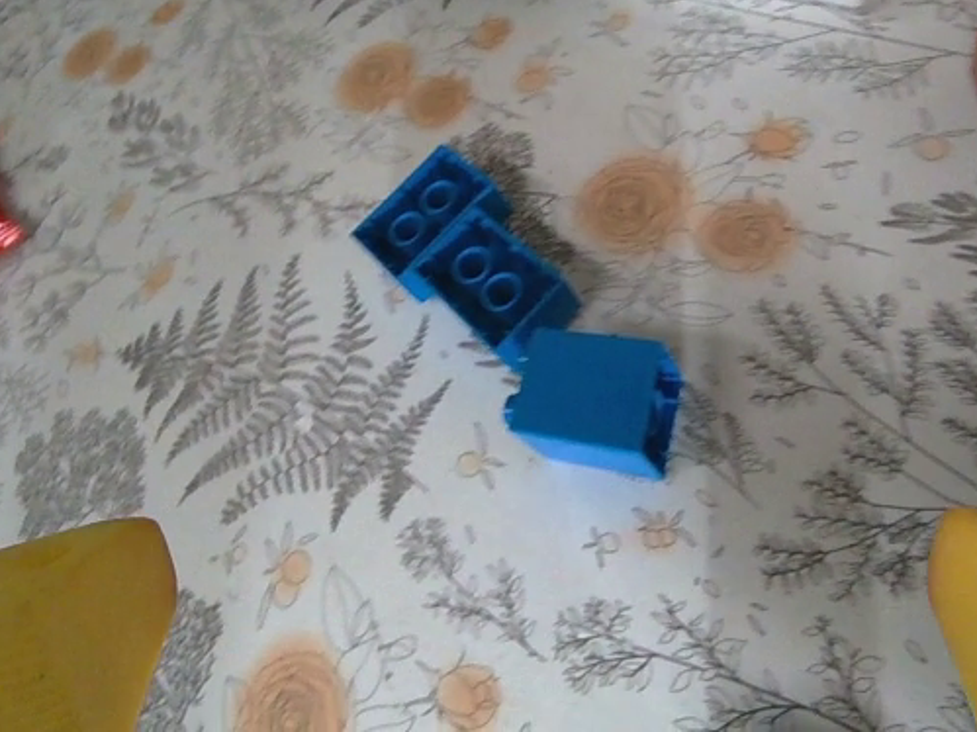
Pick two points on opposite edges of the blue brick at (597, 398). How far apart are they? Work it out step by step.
Actual size ≈ 4.7 cm
Edge pixels: (522, 384), (674, 413)
Size in the image = sqrt((674 - 522)^2 + (413 - 384)^2) = 155 px
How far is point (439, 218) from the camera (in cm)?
27.1
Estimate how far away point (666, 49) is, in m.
0.298
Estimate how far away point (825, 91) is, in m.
0.265
